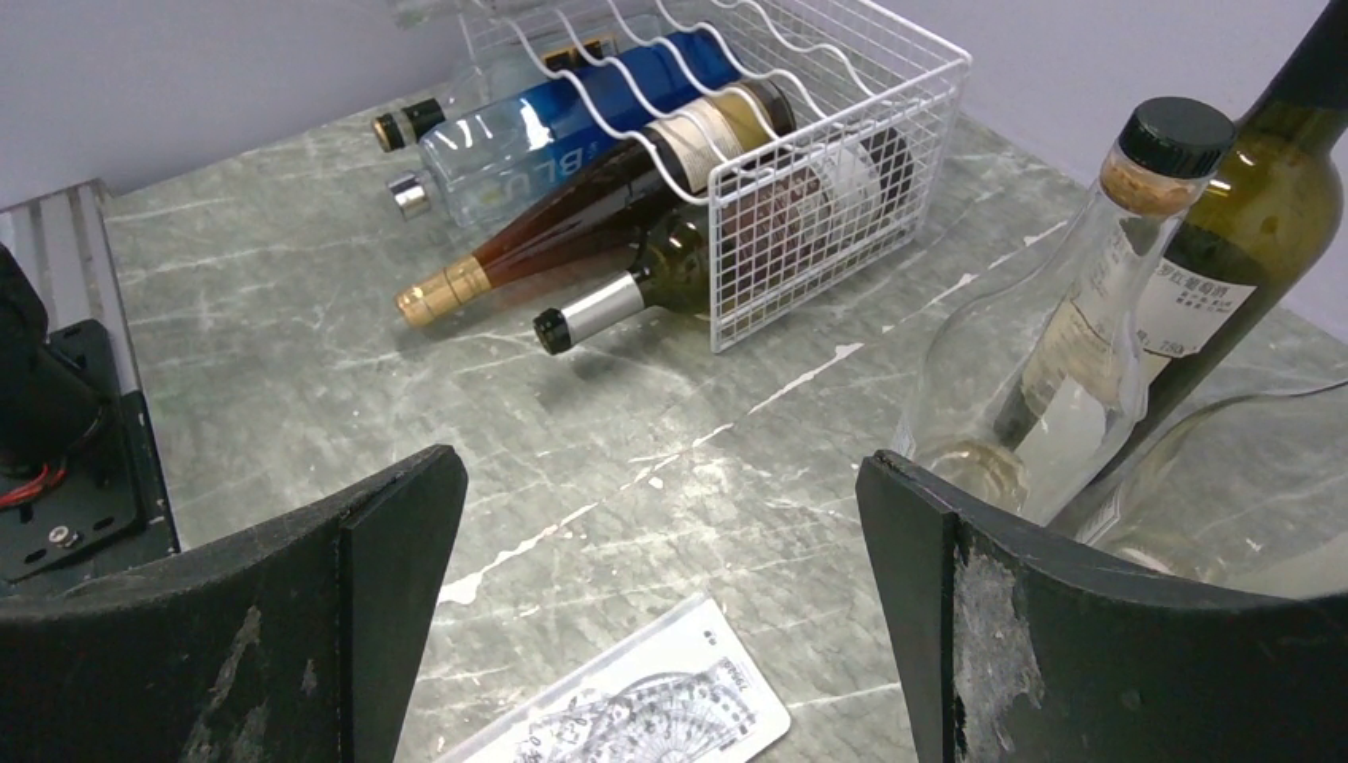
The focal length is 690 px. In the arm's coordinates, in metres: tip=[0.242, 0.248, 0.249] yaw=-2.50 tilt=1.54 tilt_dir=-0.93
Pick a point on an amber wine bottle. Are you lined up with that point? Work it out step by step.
Amber wine bottle: at (1251, 239)
Spot straight below the gripper: (680, 718)
Offset right in the image ≈ 0.221 m
Offset up in the image ≈ 0.127 m
Image right, in the arm's axes = (cos(yaw), sin(yaw)) = (cos(-2.50), sin(-2.50)) = (-0.801, -0.598)
Image up, in the arm's axes = (-sin(yaw), cos(yaw)) = (0.598, -0.801)
Move = offset right * image right + offset up * image up = 0.221 * (-0.801, -0.598) + 0.127 * (0.598, -0.801) = (-0.101, -0.234) m
Target = tip + move = (0.242, 0.248) + (-0.101, -0.234) = (0.141, 0.014) m
Distance to move = sqrt((-0.101)^2 + (-0.234)^2) = 0.255 m
Lined up (within 0.02 m)? 0.255 >= 0.02, so no
